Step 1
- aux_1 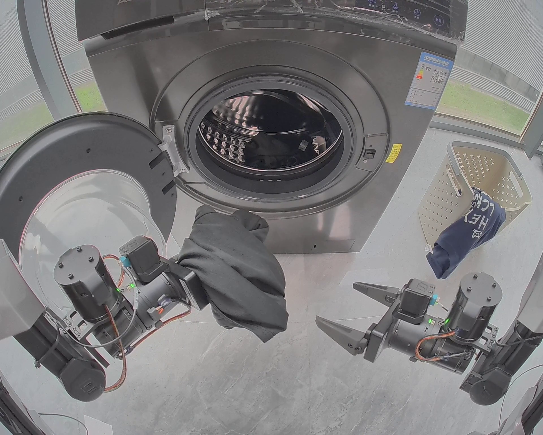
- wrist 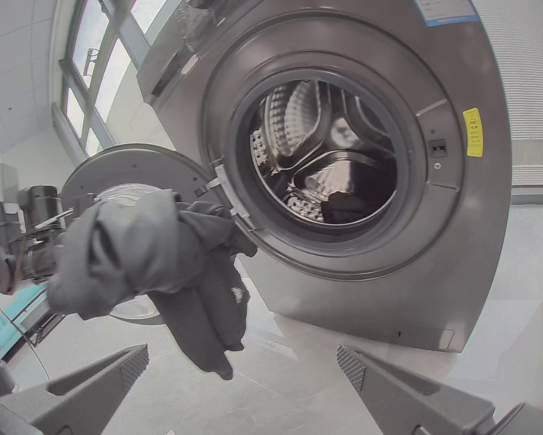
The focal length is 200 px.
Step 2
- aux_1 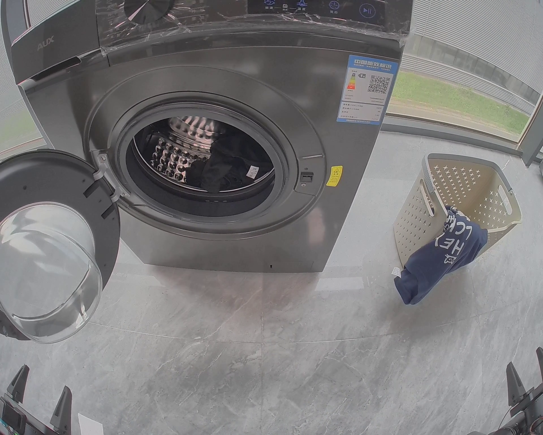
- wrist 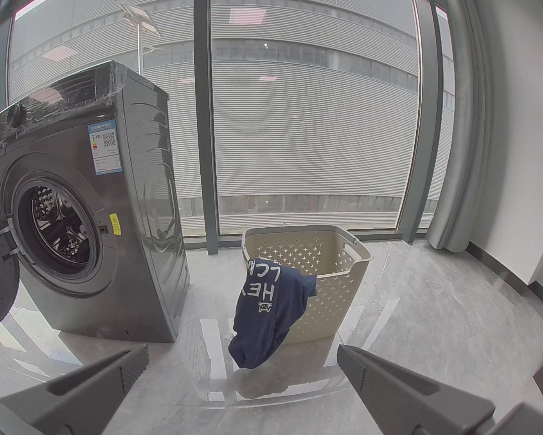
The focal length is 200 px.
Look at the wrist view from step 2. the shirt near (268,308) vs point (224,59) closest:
The shirt near (268,308).
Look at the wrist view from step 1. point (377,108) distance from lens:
23.1 cm.
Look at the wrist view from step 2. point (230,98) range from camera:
105.8 cm.
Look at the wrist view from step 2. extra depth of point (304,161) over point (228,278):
30.1 cm.
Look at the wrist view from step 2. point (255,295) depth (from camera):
47.2 cm.
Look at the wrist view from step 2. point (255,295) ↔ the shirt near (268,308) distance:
4.6 cm.
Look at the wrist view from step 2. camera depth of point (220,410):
40.5 cm.
